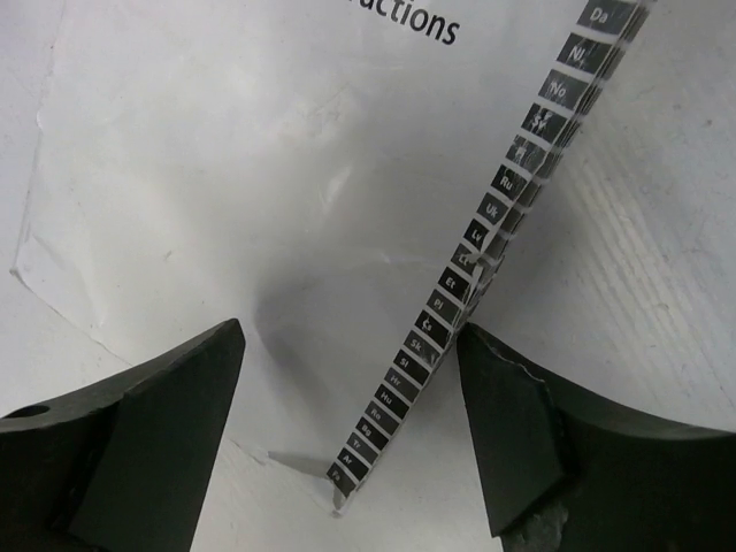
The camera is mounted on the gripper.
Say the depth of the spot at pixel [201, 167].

Close to 16.2 cm.

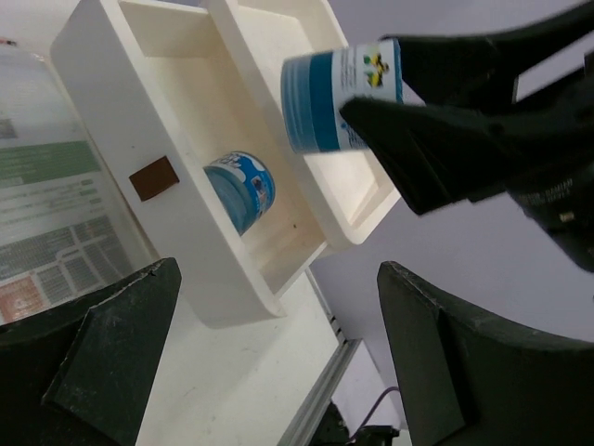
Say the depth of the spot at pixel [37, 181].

Close to 36.6 cm.

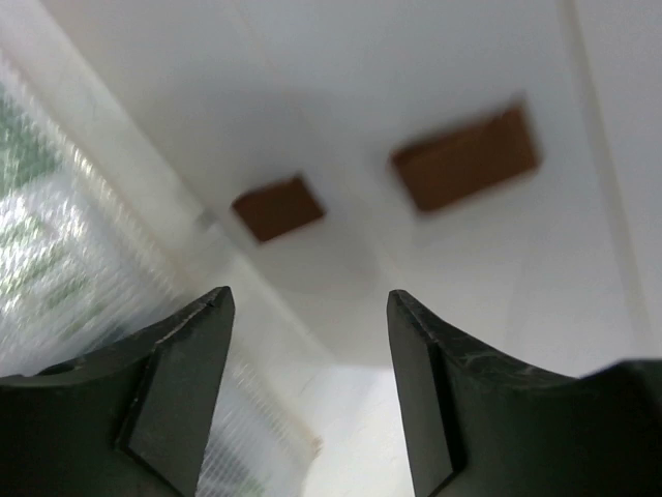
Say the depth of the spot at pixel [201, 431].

Close to 11.6 cm.

